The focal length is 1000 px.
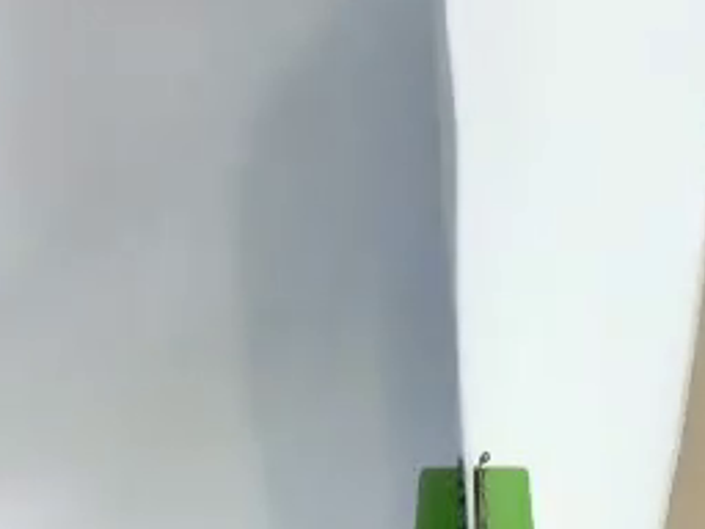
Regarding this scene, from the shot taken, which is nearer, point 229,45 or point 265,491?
point 229,45

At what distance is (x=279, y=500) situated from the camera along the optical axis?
0.734 ft

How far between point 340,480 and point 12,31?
0.132m

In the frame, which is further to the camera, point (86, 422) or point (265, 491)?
point (265, 491)

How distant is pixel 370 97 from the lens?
210mm

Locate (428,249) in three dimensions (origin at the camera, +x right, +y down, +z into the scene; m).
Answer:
(0.018, -0.004, 0.234)

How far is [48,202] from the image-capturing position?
0.167 metres

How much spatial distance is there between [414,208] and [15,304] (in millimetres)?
97

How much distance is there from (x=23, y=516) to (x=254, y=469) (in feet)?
0.183

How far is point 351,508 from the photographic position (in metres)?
0.242

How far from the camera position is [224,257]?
0.642 ft

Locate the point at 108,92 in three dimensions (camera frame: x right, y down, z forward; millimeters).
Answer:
(-43, -30, 169)

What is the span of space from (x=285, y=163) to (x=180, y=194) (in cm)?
2.5

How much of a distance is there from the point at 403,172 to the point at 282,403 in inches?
2.29

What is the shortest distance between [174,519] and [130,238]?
0.063 meters

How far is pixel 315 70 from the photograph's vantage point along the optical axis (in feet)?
0.651

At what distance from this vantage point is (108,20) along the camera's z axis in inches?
6.50

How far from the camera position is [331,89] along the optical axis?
0.203 meters

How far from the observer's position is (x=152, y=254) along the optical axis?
18.4 centimetres

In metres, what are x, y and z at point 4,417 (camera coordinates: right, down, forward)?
(-0.063, 0.028, 0.171)
